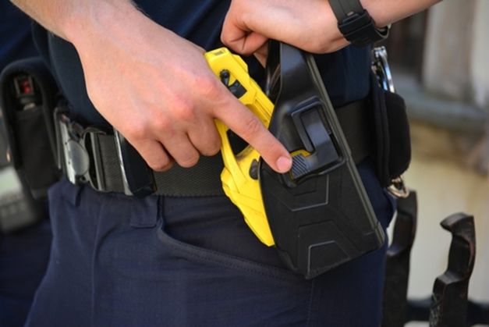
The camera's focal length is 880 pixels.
Quick question, how long is the black taser holster? Give it in cm. Digits only.
16.9

What is the longest measurement of the belt buckle? Give it in cm. Digits only.
7.8

From the image, estimate how long the black pouch on belt @ (x=390, y=133) really is. Give it in cm. Digits only.
9.4

How far is the black pouch on belt @ (x=390, y=133) from where the picture was taken? Give it in cm. Digits only.
76.1

